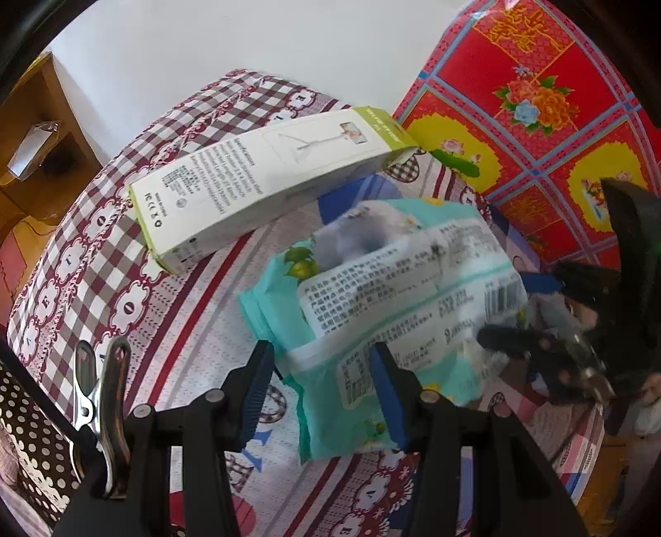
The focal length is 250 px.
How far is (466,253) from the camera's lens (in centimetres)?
14.1

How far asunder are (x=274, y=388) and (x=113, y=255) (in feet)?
0.459

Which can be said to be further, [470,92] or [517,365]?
[517,365]

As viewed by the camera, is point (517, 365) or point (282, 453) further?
point (517, 365)

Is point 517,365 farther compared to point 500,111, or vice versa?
point 517,365

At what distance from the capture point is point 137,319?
125 mm

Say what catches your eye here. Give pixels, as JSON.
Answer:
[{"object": "red floral quilt", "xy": [536, 103]}]

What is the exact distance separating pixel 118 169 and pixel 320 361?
0.213 metres

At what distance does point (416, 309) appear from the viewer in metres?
0.133

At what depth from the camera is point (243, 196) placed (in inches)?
4.77

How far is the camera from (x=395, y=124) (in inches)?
7.06

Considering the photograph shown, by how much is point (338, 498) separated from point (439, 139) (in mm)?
321

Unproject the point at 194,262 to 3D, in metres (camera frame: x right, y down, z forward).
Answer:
(-0.076, -0.012, 0.140)

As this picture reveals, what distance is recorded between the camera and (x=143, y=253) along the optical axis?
137 mm

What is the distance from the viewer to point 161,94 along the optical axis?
11.06 inches

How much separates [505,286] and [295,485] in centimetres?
19.3

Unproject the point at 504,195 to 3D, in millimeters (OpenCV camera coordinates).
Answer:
(208, -98, 218)

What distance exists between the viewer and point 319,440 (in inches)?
4.49
